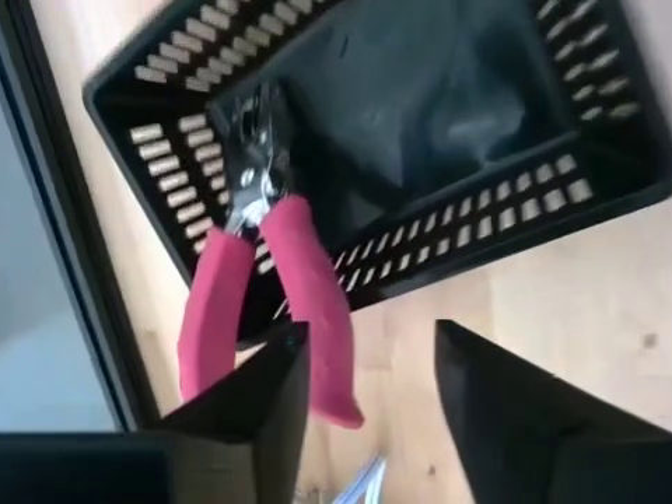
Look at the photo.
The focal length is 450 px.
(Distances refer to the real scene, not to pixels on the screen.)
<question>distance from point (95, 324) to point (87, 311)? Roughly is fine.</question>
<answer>11 millimeters.</answer>
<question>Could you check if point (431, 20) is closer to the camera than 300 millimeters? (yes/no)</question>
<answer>Yes.</answer>
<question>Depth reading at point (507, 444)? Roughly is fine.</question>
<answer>71 millimeters.</answer>
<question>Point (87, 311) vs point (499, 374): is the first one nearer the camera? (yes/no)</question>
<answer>No.</answer>
